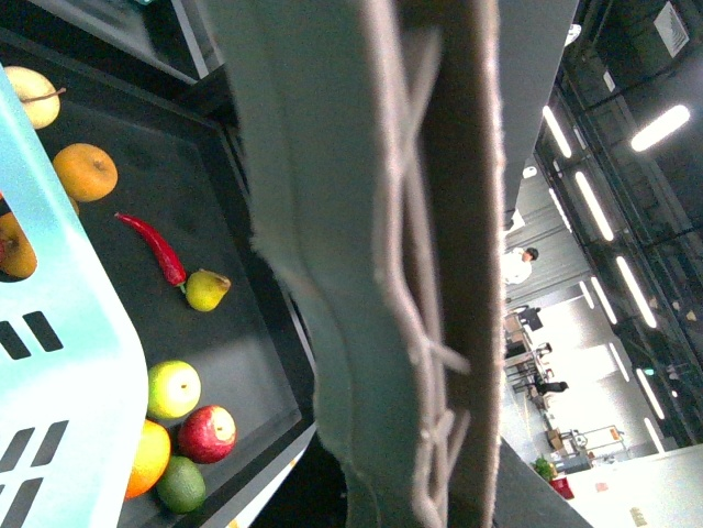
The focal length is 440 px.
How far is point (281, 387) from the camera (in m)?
0.87
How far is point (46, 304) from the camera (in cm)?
20.5
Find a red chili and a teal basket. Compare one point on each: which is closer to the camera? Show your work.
Red chili: at (165, 253), depth ≈ 69.1 cm
Teal basket: at (71, 356), depth ≈ 21.1 cm
Comparison: 21.1 < 69.1
Answer: teal basket
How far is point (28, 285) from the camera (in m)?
0.21
